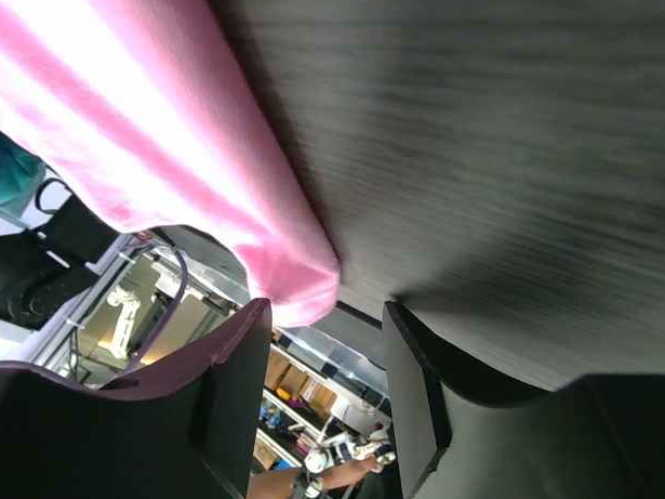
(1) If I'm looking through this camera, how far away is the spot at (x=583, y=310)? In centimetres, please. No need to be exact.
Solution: 8 centimetres
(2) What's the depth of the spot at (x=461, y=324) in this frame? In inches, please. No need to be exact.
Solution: 5 inches
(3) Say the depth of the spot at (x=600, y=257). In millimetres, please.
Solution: 60 millimetres
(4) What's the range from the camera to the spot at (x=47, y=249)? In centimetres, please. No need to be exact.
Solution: 42 centimetres
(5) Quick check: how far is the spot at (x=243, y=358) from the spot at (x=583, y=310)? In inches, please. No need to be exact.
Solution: 3 inches
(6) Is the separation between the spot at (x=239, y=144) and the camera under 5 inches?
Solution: yes
